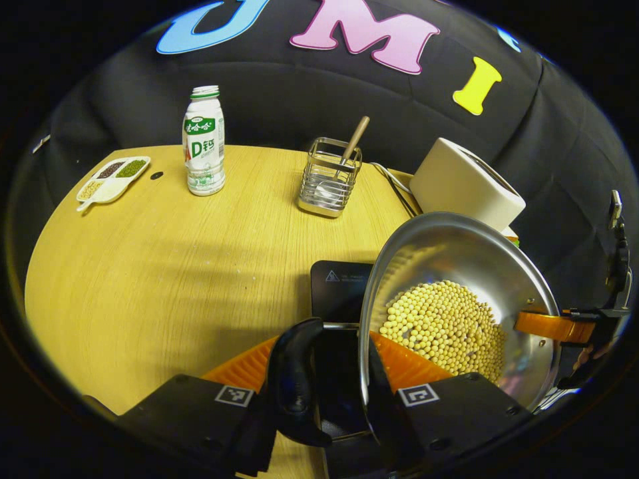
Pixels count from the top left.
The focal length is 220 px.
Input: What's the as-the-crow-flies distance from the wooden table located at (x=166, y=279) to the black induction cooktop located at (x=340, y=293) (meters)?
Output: 0.200 meters
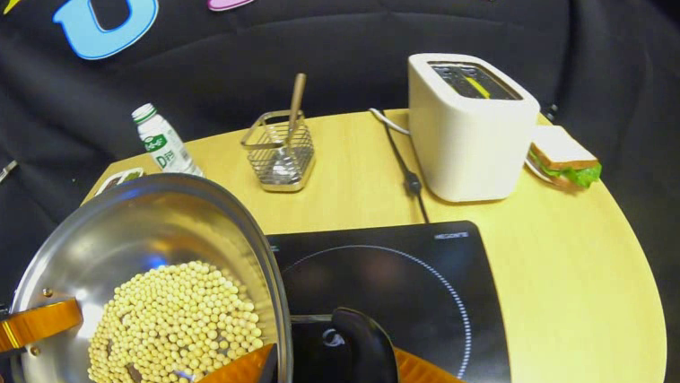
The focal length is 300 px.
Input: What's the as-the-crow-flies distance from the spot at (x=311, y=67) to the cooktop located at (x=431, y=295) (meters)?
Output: 0.642 meters
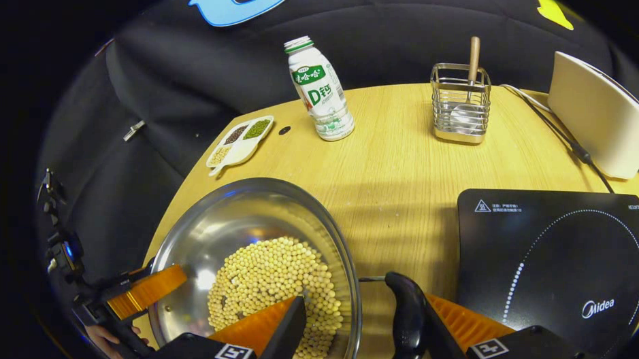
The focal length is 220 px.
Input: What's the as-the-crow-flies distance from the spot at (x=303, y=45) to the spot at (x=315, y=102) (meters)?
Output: 0.105 meters
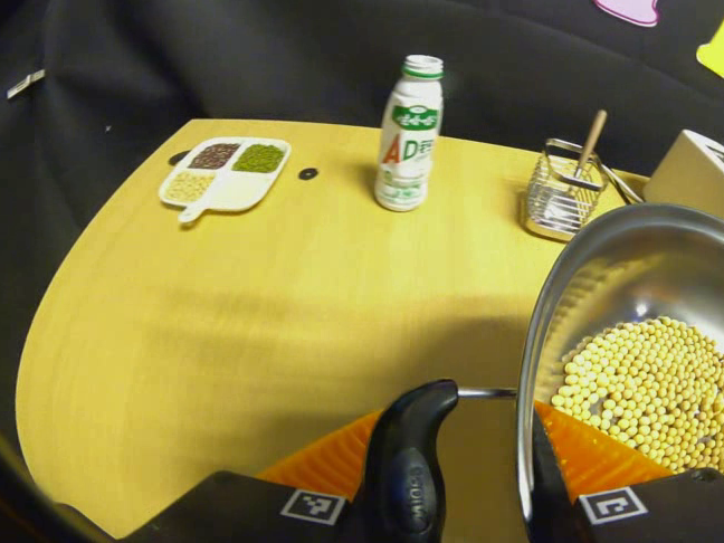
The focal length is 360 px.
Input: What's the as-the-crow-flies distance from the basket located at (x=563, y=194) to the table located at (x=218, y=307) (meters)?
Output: 0.415 meters
